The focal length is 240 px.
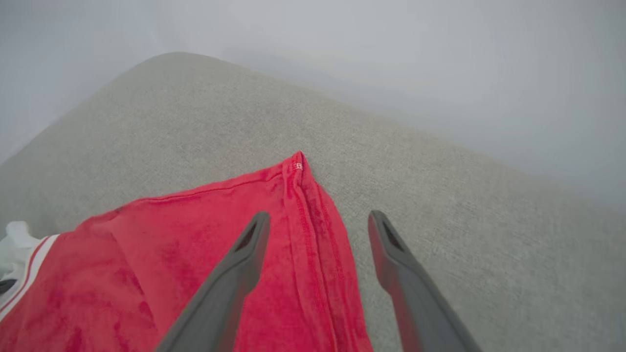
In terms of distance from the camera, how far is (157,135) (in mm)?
304

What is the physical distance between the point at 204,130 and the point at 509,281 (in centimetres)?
34.5

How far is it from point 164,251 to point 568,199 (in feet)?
1.29

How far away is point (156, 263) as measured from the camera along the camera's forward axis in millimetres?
211

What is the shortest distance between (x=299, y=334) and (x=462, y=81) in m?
0.39

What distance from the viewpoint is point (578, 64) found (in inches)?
10.28

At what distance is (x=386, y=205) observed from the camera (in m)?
0.23

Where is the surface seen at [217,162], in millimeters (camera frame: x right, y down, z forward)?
(-106, -14, 271)

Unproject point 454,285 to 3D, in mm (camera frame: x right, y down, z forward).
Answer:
(113, 88, 189)

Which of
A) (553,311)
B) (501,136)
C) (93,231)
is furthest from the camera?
(501,136)

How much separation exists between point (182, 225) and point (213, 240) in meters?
0.04

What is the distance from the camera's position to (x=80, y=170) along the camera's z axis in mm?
287

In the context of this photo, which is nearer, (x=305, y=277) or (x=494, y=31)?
(x=305, y=277)

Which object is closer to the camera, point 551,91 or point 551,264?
point 551,264

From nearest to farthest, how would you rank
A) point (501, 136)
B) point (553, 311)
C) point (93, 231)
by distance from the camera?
point (553, 311)
point (93, 231)
point (501, 136)

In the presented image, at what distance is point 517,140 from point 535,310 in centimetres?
28.9

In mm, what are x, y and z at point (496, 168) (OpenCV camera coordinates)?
(196, -6, 254)

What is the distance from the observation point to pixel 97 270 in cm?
21.8

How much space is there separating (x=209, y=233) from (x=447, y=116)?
403 mm

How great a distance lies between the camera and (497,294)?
0.605ft

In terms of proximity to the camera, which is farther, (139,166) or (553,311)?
(139,166)

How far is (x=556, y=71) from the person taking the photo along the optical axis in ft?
0.92

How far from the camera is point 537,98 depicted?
312mm
